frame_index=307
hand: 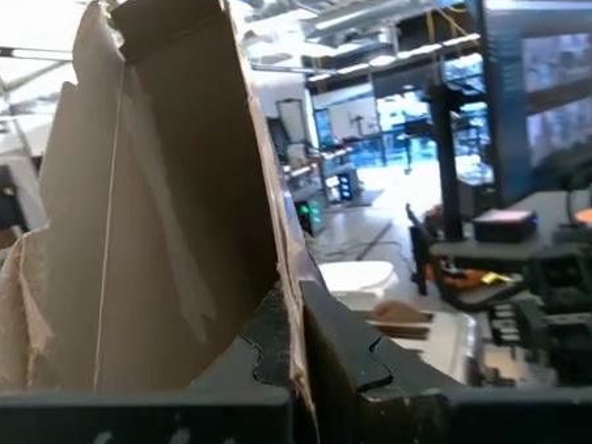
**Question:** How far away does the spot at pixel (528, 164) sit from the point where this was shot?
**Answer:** around 0.93 m

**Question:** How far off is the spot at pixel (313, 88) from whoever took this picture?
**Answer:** around 5.11 m

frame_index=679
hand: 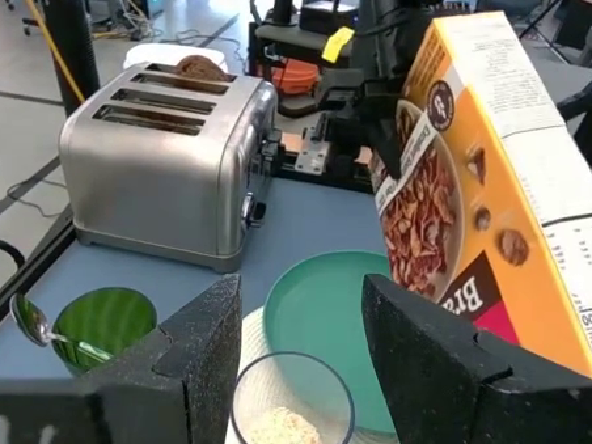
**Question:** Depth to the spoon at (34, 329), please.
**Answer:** around 0.33 m

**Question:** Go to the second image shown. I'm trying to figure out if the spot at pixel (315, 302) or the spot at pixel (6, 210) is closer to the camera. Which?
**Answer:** the spot at pixel (315, 302)

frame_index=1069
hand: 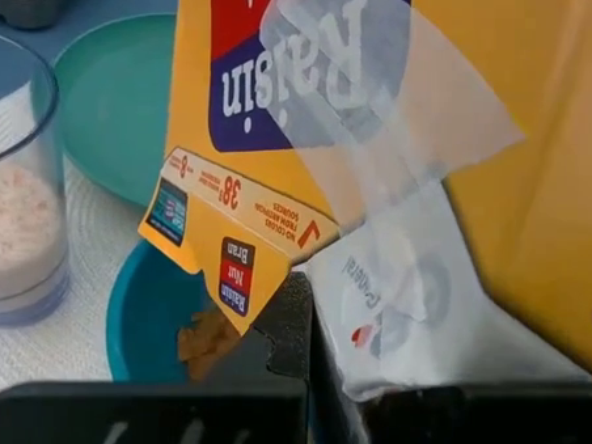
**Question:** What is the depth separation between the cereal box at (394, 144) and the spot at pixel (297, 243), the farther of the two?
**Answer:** around 0.03 m

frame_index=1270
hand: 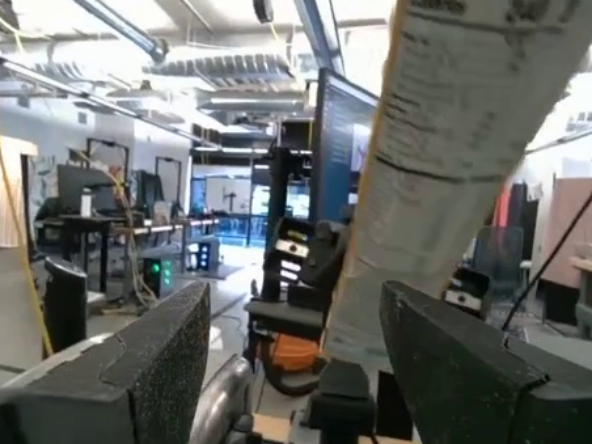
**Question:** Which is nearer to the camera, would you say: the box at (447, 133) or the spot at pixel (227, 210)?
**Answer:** the box at (447, 133)

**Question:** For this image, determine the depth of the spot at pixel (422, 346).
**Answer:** around 0.09 m

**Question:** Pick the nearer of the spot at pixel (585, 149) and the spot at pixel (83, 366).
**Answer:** the spot at pixel (83, 366)

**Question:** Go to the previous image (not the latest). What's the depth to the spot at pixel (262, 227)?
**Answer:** around 0.12 m

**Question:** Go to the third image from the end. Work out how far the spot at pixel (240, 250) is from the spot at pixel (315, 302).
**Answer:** around 0.12 m

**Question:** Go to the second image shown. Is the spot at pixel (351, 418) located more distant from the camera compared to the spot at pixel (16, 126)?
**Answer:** no

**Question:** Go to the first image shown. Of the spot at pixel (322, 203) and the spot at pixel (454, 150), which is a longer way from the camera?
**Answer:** the spot at pixel (322, 203)

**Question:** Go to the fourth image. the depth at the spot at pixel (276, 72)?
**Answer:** around 4.11 m

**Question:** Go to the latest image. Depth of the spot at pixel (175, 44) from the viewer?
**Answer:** around 4.14 m

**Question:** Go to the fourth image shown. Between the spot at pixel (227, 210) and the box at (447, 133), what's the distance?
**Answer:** around 5.03 m

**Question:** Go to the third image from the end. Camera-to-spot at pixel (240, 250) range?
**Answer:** around 0.59 m

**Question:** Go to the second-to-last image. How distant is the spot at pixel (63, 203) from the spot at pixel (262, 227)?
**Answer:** around 0.13 m

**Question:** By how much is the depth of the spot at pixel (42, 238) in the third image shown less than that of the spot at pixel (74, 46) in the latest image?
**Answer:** 3.90 m

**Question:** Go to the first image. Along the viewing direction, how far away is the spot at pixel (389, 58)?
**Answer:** around 4.93 m

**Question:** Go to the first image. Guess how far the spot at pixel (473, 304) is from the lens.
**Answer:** around 2.32 m

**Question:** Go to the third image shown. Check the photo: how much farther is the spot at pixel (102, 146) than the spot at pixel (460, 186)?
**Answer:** around 0.25 m

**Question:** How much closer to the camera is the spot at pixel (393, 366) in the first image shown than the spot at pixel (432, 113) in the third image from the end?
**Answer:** 0.27 m

